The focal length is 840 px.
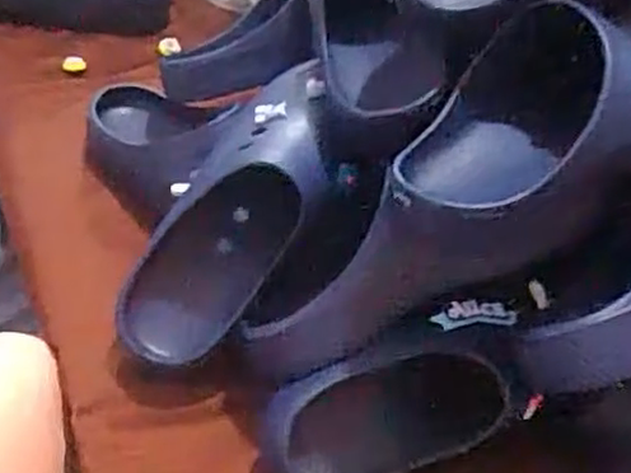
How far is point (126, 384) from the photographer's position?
61.6 centimetres

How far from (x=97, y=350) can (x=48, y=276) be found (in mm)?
139

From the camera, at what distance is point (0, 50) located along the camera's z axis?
0.893 m

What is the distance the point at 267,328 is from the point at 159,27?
0.509 meters

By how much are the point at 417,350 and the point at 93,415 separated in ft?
0.782

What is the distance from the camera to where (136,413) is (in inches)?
23.97

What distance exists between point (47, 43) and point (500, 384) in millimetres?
625

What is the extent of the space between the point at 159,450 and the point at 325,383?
0.427ft

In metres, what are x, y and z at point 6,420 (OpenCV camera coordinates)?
(-0.226, 0.135, 0.601)

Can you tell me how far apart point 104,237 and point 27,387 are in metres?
0.163

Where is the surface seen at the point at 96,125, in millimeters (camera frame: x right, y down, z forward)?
(-209, -106, 776)

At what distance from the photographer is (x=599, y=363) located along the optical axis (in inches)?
20.91

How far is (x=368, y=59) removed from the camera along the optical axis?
635 millimetres

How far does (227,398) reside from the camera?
2.017ft

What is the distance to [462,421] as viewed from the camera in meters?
0.557

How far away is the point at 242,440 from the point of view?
23.70 inches

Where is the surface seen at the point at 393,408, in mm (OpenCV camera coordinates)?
(50, 112, 566)

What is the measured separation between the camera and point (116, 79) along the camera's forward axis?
0.847 metres
